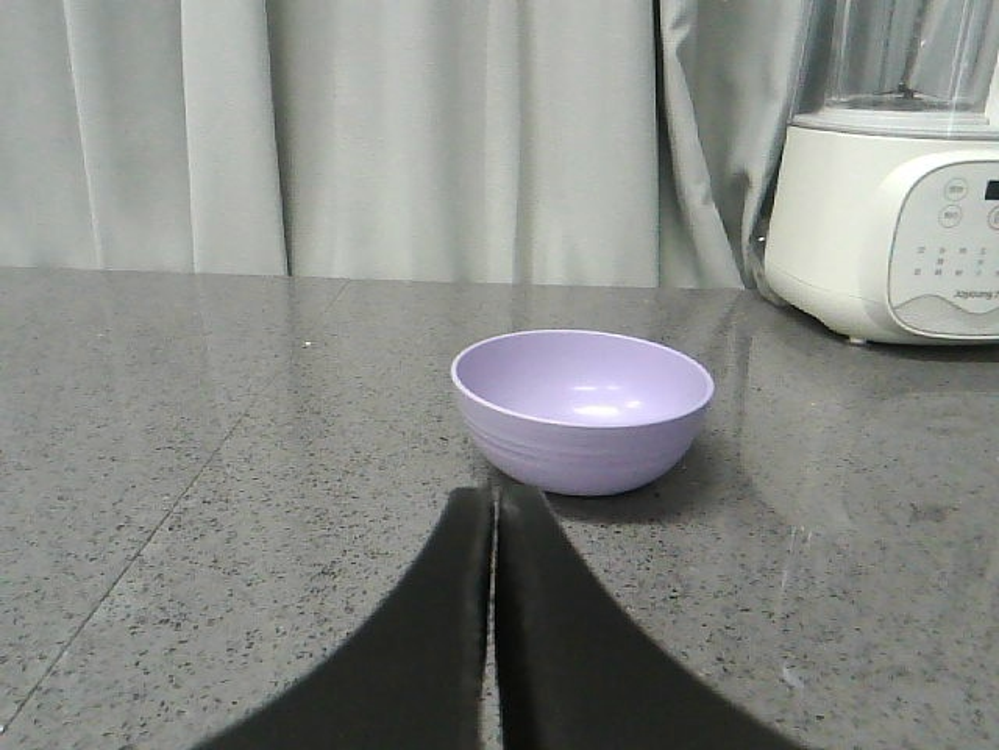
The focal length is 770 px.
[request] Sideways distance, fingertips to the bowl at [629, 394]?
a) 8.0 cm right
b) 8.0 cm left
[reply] a
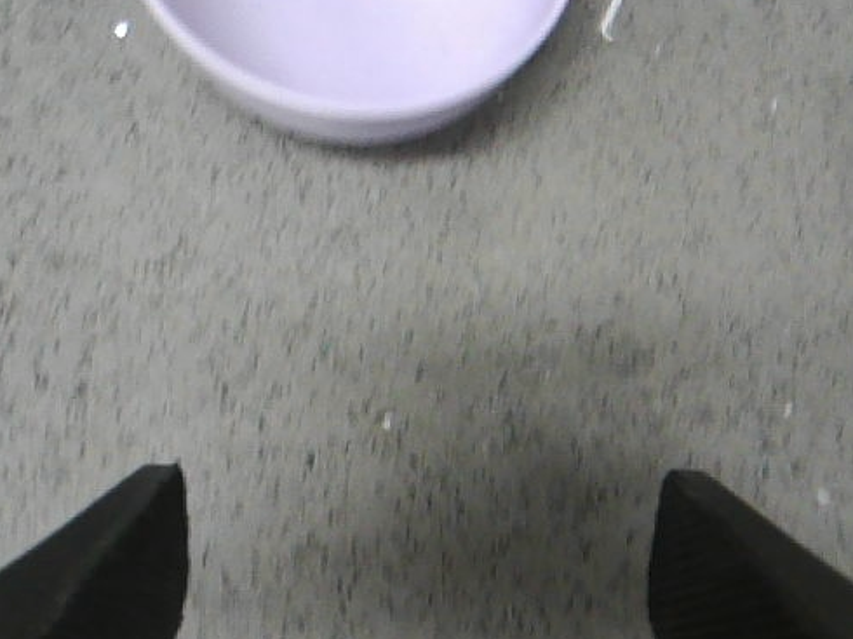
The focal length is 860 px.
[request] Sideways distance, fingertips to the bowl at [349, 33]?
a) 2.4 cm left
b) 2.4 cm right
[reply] a
